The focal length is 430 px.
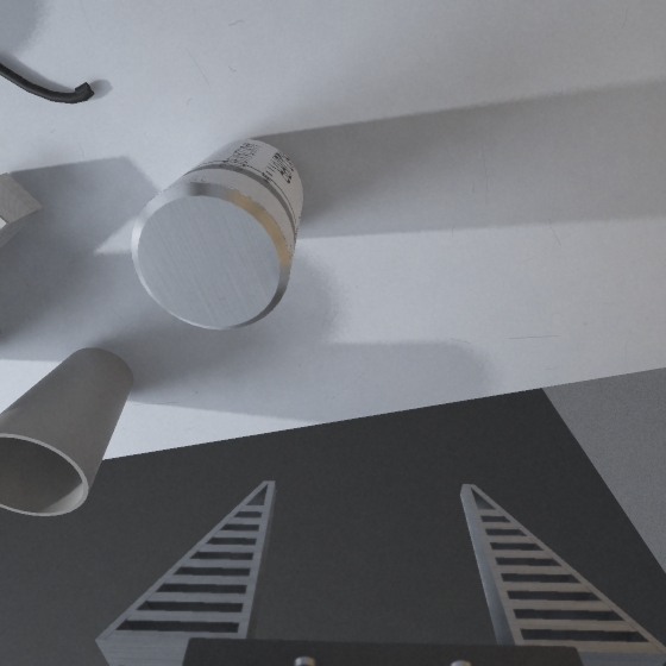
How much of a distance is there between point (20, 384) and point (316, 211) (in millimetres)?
293

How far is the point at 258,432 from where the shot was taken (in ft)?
1.295

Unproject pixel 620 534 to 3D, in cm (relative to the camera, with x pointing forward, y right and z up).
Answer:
(56.1, 37.6, -26.4)

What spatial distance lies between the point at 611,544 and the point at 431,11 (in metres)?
0.630

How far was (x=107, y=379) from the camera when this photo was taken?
0.322m

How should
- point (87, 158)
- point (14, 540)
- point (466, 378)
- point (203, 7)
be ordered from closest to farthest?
point (203, 7) < point (87, 158) < point (466, 378) < point (14, 540)

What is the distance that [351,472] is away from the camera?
2.415 feet

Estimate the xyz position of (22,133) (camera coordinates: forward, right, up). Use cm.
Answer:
(26.1, -18.9, 12.1)

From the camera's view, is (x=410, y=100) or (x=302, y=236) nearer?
(x=410, y=100)

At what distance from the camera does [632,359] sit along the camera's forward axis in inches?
14.01

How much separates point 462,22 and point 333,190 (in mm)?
114

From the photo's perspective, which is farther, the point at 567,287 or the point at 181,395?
the point at 181,395

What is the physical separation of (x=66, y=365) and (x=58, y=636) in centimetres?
52.8

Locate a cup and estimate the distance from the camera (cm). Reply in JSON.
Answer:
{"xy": [62, 425], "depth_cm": 26.8}

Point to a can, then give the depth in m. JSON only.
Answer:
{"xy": [221, 237], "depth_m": 0.171}

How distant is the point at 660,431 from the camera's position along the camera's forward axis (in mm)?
1693

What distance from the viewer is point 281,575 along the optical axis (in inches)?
24.03

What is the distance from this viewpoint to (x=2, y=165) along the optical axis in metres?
0.271

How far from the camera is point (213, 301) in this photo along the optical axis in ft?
0.610
